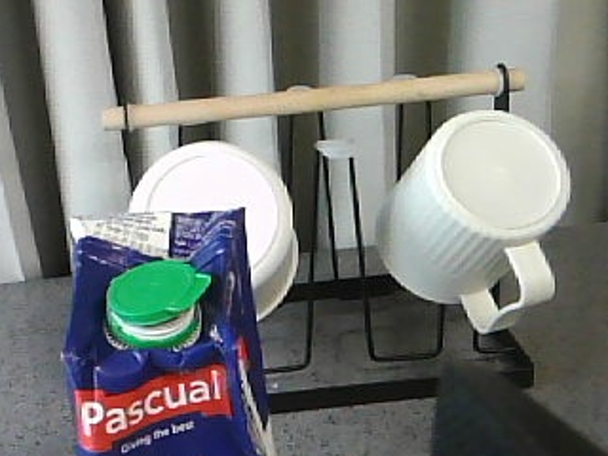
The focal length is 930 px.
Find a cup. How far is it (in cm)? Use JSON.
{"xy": [466, 213], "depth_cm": 46.4}
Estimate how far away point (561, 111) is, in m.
0.723
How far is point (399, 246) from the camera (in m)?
0.521
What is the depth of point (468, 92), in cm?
53.4
